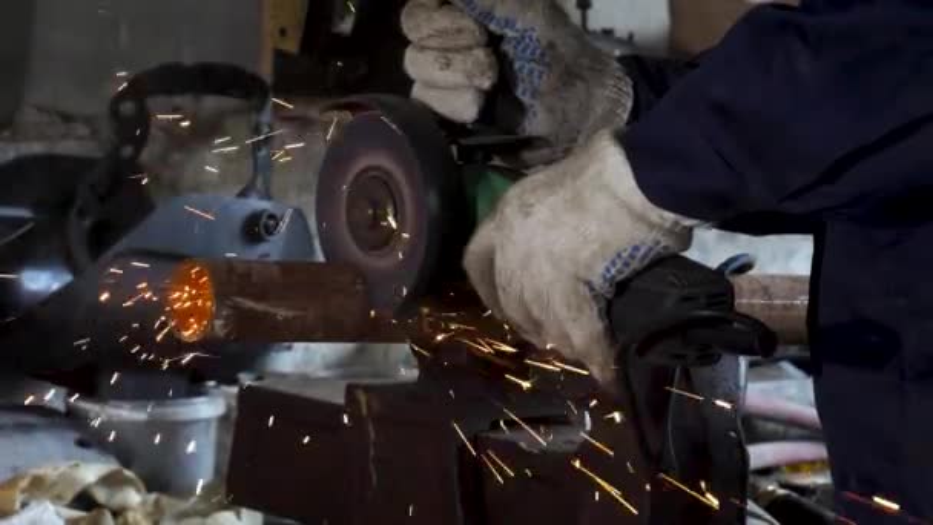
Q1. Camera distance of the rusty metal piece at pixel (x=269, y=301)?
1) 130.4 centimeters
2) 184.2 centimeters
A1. 1)

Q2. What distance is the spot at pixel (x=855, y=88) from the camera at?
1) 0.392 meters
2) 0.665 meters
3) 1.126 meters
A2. 3)

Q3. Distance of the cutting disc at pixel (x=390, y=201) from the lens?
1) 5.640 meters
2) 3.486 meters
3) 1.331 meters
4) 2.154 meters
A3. 3)

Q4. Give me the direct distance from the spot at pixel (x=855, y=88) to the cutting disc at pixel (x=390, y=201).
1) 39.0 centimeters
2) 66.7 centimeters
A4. 1)

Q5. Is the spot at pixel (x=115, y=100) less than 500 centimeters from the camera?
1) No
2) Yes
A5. 2)

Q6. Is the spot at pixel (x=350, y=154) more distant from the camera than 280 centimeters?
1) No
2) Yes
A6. 1)

